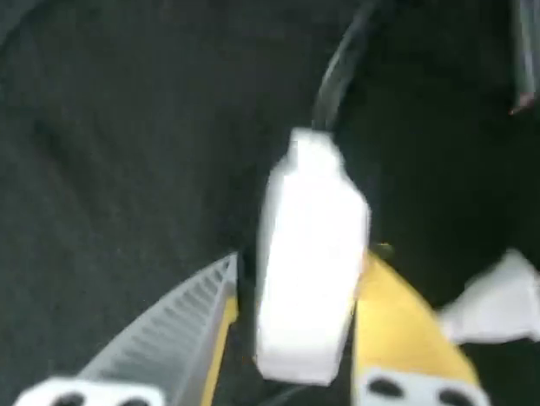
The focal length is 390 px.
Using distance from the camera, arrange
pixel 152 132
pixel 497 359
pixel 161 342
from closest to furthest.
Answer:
1. pixel 161 342
2. pixel 152 132
3. pixel 497 359

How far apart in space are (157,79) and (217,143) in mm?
23

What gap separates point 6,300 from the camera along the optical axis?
12.3cm

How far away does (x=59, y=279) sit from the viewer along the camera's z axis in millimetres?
122

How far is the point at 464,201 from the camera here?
12.0 cm

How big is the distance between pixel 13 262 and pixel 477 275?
0.144m

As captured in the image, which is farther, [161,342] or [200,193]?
[200,193]

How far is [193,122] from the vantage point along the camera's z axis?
0.108 meters

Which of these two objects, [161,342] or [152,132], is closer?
[161,342]

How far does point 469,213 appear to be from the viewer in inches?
4.77

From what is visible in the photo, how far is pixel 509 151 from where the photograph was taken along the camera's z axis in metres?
0.116

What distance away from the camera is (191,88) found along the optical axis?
10.5cm

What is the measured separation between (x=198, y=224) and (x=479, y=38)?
0.092 metres

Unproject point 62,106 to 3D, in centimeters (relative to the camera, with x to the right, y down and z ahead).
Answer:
(-5.6, -2.6, 10.5)

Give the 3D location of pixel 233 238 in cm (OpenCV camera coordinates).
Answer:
(-1.1, 1.1, 12.0)

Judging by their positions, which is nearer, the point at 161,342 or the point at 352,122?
the point at 161,342

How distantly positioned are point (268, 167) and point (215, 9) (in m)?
0.043

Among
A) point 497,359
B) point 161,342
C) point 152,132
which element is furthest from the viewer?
point 497,359

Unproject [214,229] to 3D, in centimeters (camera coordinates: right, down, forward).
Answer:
(-1.7, 0.8, 11.8)

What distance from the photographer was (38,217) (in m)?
0.115

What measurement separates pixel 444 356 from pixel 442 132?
0.061 m

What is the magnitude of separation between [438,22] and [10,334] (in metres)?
0.158

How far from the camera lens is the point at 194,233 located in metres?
0.119
